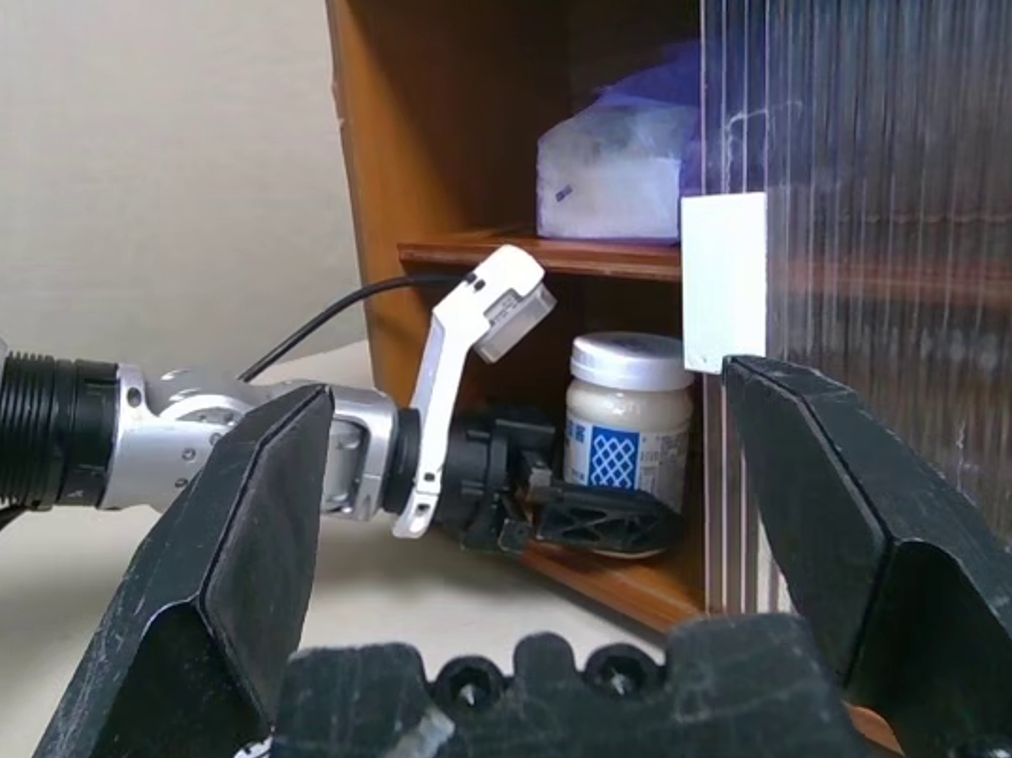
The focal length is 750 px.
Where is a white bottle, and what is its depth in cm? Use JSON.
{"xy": [629, 407], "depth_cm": 29.8}
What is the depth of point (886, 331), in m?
0.215
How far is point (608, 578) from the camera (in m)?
0.309
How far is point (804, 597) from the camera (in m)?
0.082
